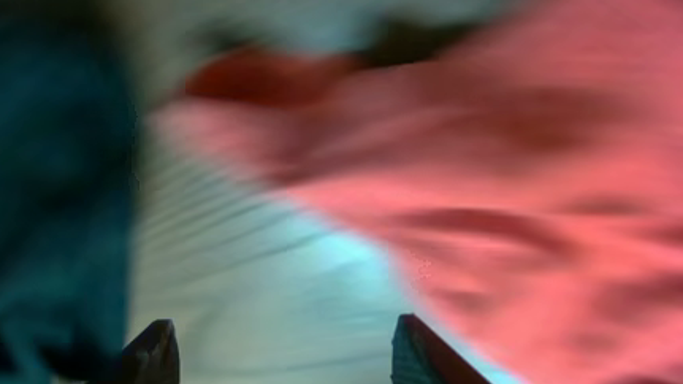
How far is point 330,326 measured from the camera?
0.764 ft

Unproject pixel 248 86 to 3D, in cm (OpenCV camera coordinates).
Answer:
(-3.0, -3.3, 15.8)

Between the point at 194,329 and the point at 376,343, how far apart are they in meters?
0.09

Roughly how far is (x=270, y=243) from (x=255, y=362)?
8.1cm

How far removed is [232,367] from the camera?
0.26 metres

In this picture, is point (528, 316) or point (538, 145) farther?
point (528, 316)

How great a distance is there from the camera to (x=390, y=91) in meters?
0.14

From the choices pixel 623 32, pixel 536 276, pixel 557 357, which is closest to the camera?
pixel 623 32

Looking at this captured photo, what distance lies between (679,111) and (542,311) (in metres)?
0.07

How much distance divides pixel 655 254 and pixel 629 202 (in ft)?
0.10

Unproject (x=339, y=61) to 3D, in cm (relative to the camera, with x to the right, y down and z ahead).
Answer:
(-0.1, -4.1, 16.0)

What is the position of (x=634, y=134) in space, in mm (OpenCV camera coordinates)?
(73, -15, 137)

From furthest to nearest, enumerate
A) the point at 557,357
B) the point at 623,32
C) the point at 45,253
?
the point at 45,253, the point at 557,357, the point at 623,32

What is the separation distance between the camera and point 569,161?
13.8cm

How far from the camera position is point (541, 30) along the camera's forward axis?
13.7cm

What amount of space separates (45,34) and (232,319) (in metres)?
0.15

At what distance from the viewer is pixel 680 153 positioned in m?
0.14

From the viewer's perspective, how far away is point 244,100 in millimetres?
153

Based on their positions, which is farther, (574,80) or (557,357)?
(557,357)

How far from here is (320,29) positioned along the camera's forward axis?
0.16 meters

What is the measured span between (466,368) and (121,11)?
150mm

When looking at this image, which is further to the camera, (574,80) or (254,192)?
(254,192)

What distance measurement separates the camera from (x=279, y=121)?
15.0cm
